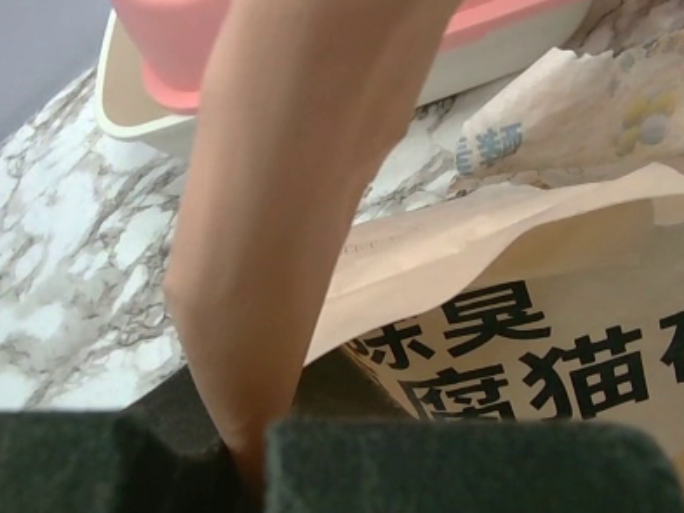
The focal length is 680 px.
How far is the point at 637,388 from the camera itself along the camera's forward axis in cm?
16.4

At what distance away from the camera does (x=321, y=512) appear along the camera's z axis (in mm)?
32

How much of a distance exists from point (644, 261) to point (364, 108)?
0.098 meters

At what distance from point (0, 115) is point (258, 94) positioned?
716 mm

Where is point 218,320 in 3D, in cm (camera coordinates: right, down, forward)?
(-1.4, 0.7, 7.5)

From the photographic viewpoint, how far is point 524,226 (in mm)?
125

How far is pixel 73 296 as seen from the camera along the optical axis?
0.521 m

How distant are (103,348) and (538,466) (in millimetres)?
485

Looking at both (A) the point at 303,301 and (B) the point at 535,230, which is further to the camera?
(B) the point at 535,230

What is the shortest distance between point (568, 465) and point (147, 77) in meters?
0.409

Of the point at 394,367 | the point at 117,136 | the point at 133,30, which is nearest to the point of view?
the point at 394,367

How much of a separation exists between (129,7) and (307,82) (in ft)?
1.136

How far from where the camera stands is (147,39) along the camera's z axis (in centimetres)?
37.7

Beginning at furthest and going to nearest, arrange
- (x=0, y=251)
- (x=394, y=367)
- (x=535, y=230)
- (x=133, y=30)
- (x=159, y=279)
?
1. (x=0, y=251)
2. (x=159, y=279)
3. (x=133, y=30)
4. (x=394, y=367)
5. (x=535, y=230)

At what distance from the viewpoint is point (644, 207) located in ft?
0.421

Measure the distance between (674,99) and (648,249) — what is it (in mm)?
39

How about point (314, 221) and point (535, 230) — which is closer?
point (314, 221)

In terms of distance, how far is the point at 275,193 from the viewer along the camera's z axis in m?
0.068

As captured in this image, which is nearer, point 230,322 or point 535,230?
point 230,322

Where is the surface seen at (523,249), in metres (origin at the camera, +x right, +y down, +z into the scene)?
(0.034, -0.001, 0.129)

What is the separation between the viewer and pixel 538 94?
6.10 inches

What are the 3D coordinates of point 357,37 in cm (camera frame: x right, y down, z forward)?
(0.1, -2.0, 6.1)

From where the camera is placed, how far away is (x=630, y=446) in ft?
0.115
